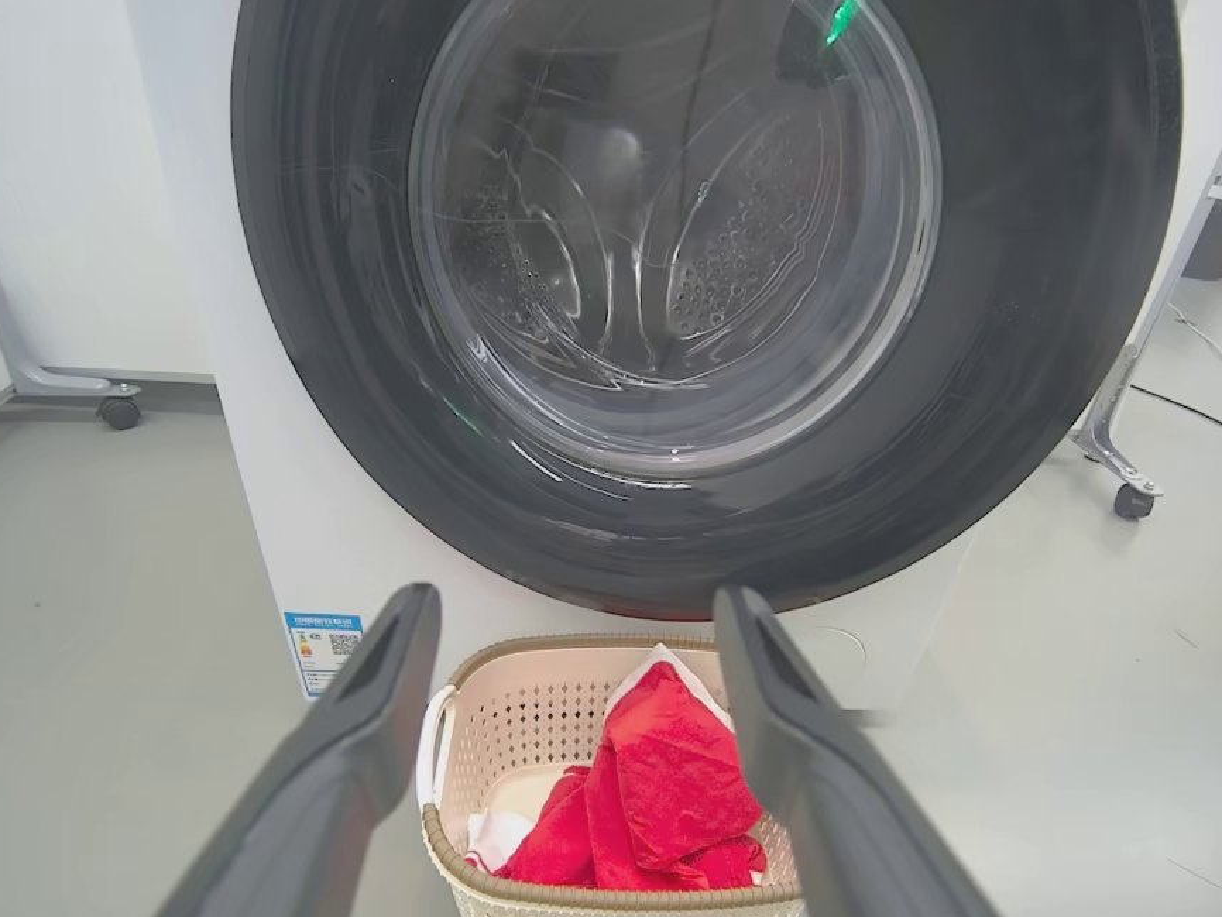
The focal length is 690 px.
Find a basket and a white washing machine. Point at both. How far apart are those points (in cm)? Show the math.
Basket: pixel (511, 721), depth ≈ 59.1 cm
White washing machine: pixel (675, 270), depth ≈ 45.3 cm
Offset across the image ≈ 35.4 cm
Depth offset = 59.1 − 45.3 = 13.8 cm
Straight-line distance = √(offset across the image² + depth offset²) = √(35.4² + 13.8²) = 38.0 cm
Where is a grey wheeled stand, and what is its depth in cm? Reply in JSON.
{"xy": [34, 383], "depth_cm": 112.5}
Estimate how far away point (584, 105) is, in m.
0.394
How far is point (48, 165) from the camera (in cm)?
96.2
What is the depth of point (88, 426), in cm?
115.5
